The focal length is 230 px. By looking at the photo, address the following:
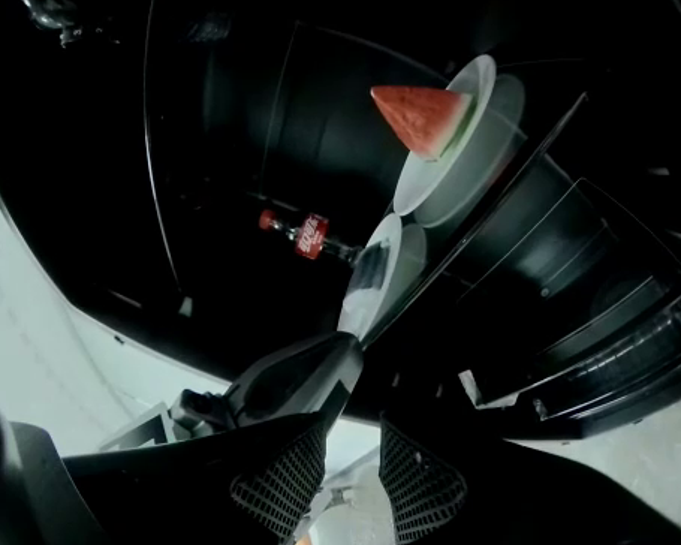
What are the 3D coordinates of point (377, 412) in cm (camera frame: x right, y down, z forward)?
(4.2, 15.8, 22.4)

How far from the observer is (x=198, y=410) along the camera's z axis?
4.43 inches

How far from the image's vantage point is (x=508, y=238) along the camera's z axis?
33.7 cm

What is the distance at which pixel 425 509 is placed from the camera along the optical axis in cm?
5.1

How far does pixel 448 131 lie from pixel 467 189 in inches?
1.62

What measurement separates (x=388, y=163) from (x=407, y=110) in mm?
171

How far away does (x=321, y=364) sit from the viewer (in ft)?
0.452

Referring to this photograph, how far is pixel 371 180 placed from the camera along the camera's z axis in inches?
12.35

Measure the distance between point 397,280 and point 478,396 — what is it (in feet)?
0.806

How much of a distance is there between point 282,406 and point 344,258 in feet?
0.676

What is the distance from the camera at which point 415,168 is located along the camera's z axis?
0.682 feet

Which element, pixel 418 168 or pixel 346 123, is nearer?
pixel 418 168

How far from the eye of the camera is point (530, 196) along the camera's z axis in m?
0.286

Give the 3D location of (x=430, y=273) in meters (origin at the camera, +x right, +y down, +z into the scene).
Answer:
(0.050, 0.000, 0.121)

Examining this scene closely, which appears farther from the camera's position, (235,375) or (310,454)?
(235,375)

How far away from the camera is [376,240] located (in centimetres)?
23.8

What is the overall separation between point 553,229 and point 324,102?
0.408 m

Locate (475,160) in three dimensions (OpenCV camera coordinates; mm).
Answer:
(77, -68, 117)

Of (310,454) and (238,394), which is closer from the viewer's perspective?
(310,454)

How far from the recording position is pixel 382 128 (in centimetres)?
28.0

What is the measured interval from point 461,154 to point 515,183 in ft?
0.157

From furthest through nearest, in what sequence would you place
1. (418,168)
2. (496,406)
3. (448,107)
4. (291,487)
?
(496,406), (418,168), (448,107), (291,487)

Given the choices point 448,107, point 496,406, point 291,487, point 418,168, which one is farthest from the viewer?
point 496,406
